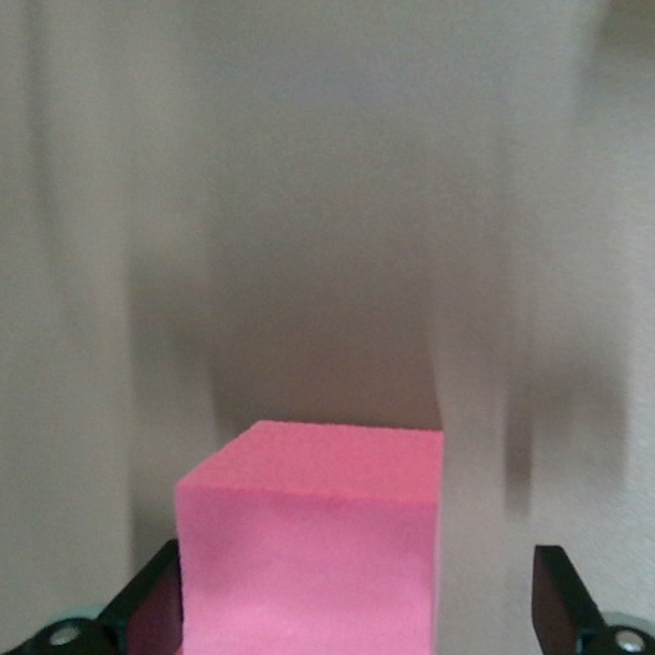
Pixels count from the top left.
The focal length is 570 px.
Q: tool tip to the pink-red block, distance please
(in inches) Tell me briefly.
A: Around 2 inches to the pink-red block.
